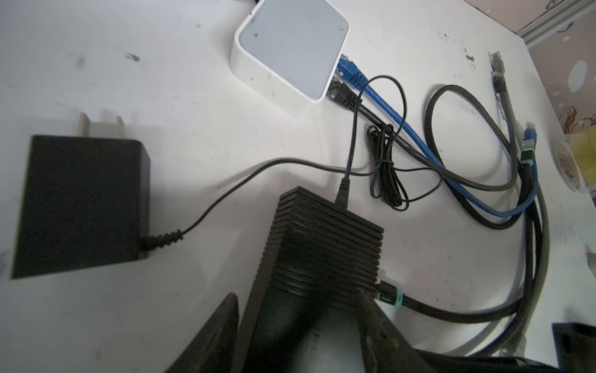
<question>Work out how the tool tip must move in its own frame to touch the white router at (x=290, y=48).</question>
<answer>0.2 cm to the left, 10.0 cm up, 11.1 cm forward.</answer>
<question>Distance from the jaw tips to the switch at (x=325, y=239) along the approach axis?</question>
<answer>3.0 cm.</answer>
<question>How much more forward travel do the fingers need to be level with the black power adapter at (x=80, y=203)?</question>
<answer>0.7 cm.</answer>
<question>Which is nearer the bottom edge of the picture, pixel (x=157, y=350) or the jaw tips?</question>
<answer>Pixel (x=157, y=350).</answer>
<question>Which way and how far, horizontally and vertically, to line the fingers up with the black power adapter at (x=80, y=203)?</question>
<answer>8.1 cm to the left, 4.6 cm up.</answer>
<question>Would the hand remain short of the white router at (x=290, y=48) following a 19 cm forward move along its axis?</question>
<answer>No.</answer>
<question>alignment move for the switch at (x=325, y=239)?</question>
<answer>1.8 cm to the right, 0.8 cm up.</answer>
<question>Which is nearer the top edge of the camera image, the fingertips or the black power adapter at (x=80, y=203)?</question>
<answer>The black power adapter at (x=80, y=203).</answer>
